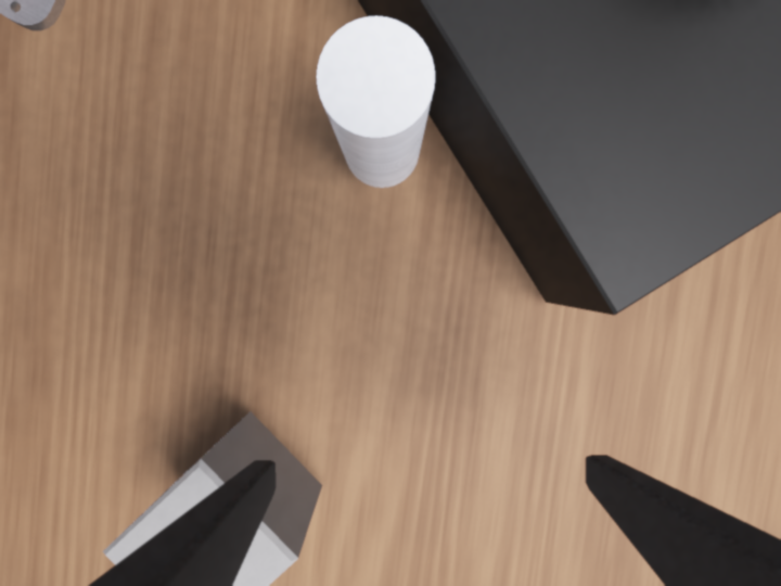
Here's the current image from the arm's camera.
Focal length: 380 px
Input: How big is the gap between the gripper tips and the cube at (214,471) in centimeters?
Output: 6.4 cm
Input: In the gripper's frame, what is the left/right and up/down move toward the cylinder at (378,97) in centimeters?
Output: 1.4 cm left, 9.6 cm up
Input: Check whether the spot at pixel (336,9) lies right of the TCP. (Y/N)
Output: N
Input: how much further does the gripper need to advance to be level with the spot at pixel (336,9)
Give it in centimeters.
Output: 4.5 cm
Input: Give the sideways, vertical and forward/back distances from the fingertips to the spot at pixel (148,475). Give it in centimeters.
Output: 10.9 cm left, 2.7 cm down, 5.1 cm forward
Input: State the gripper-frame displacement from the fingertips to the spot at pixel (279,475). Give it in centimeters.
Output: 5.0 cm left, 1.7 cm down, 3.2 cm forward
